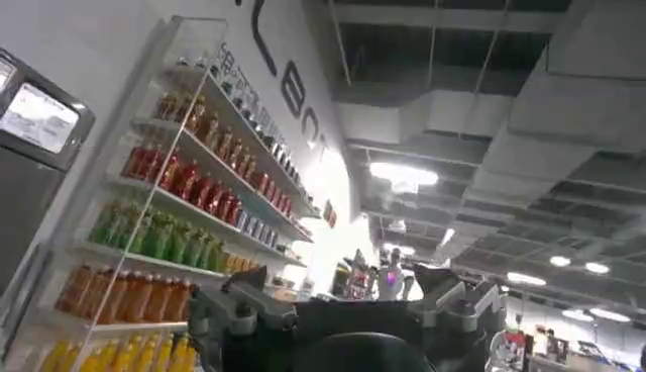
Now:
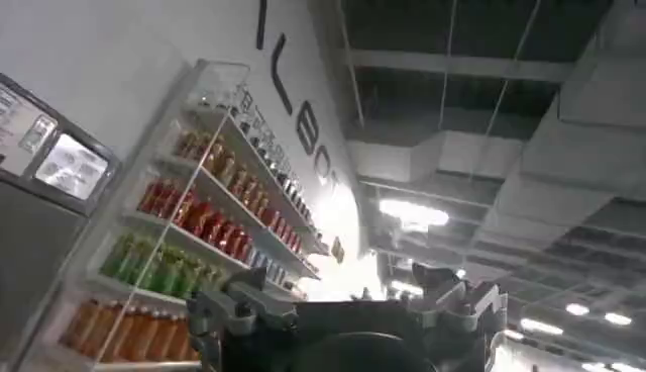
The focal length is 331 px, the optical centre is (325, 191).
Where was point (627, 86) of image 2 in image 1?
[616, 33]
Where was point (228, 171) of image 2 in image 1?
[213, 133]
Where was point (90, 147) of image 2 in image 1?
[56, 97]
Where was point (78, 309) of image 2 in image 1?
[70, 275]
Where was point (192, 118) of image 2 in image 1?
[171, 79]
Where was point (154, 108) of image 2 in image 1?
[130, 69]
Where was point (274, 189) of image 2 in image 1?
[261, 152]
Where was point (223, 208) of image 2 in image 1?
[210, 172]
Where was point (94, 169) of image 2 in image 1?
[64, 121]
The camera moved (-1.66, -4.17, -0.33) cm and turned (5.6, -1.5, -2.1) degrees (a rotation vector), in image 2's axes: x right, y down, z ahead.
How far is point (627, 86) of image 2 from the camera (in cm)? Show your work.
Match in image 1: (616, 33)
Lens distortion: small
With the camera's turn undone = (616, 33) rotated by (-5.6, 1.5, 2.1) degrees = (625, 78)
Shift in y = 78 - 86 = -8 px, too small to triangulate
Depth by eye: about 190.0 cm
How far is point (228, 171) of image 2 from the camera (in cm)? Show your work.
Match in image 1: (213, 133)
Lens distortion: small
With the camera's turn undone = (213, 133) rotated by (-5.6, 1.5, 2.1) degrees = (225, 162)
Shift in y = 162 - 171 = -9 px, too small to triangulate
Depth by eye: about 172.3 cm
